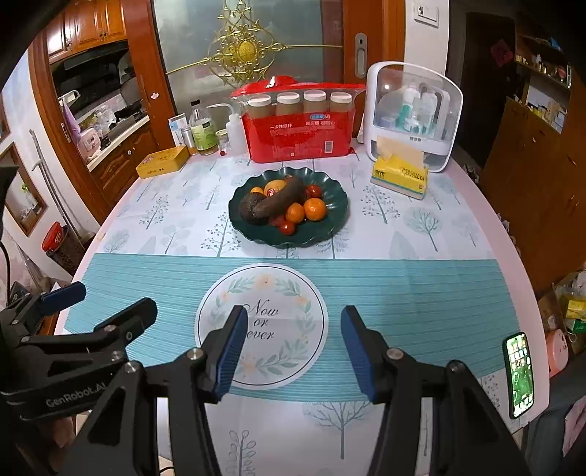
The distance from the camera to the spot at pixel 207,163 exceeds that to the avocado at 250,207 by 9.2 in.
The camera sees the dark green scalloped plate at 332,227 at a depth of 15.2 in.
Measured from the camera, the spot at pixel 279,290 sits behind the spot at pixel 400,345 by 2.8 in.
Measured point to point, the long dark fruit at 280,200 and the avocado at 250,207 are 2.2 in apart.
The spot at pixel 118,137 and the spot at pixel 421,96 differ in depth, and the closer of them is the spot at pixel 421,96.
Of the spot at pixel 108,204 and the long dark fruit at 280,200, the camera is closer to the long dark fruit at 280,200.
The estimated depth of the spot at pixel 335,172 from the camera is 21.2 in.
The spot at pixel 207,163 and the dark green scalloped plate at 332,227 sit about 18.8 in from each other.
